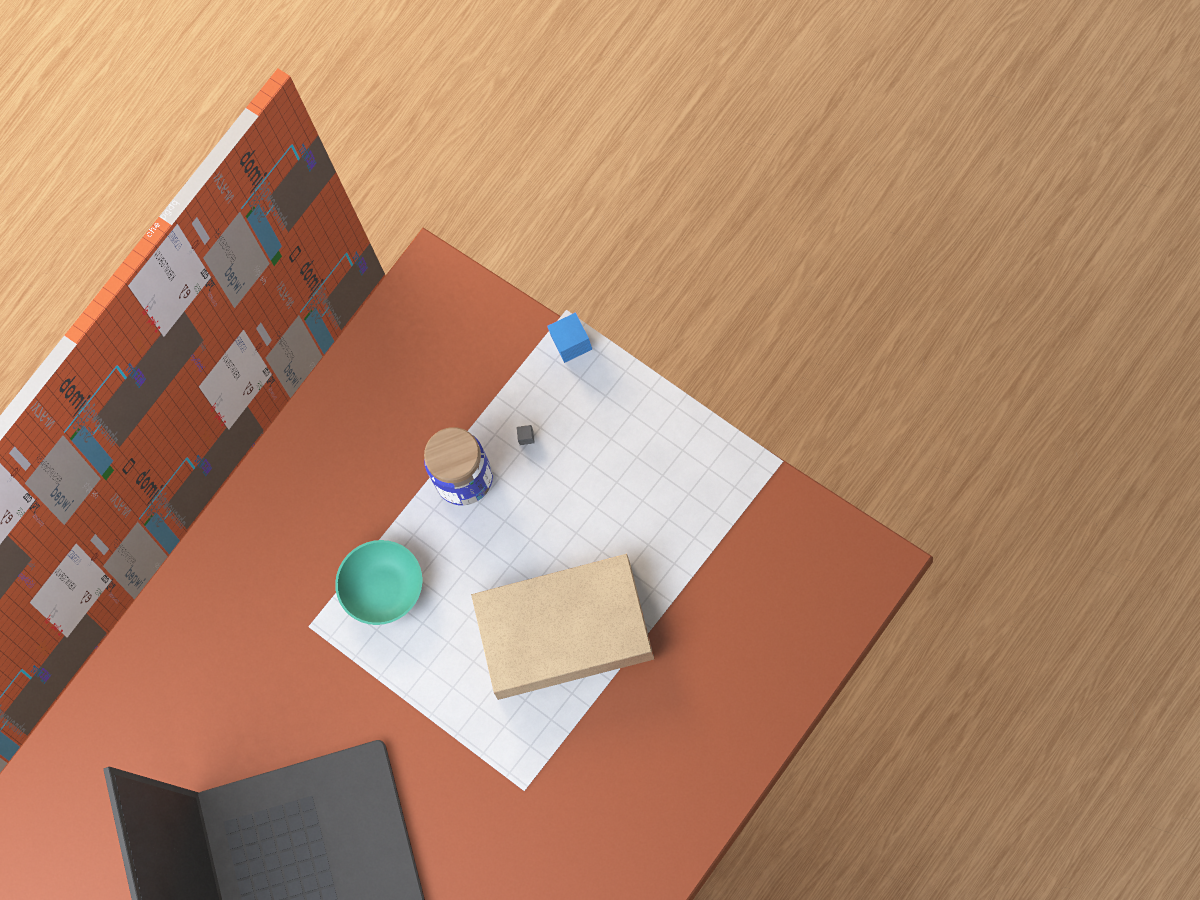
**Question:** Tell me which of the surface at 77,26 and the box at 562,627 sits nearer to the lens. Answer in a sentence.
**Answer:** From the camera's viewpoint, the closer of the surface at 77,26 and the box at 562,627 is the box at 562,627.

**Question:** Camera-to-bowl at 378,582 range in centimetres? Answer in a sentence.
**Answer:** The range from the camera to the bowl at 378,582 is 368 centimetres.

**Question:** Estimate depth: the jar at 458,466. In centimetres, please. Answer in a sentence.
**Answer:** The z-distance from the camera to the jar at 458,466 is 361 centimetres.

**Question:** What's the camera's distance to the cube at 525,435 in centimetres? Answer in a sentence.
**Answer:** The cube at 525,435 has a depth from the camera of 370 centimetres.

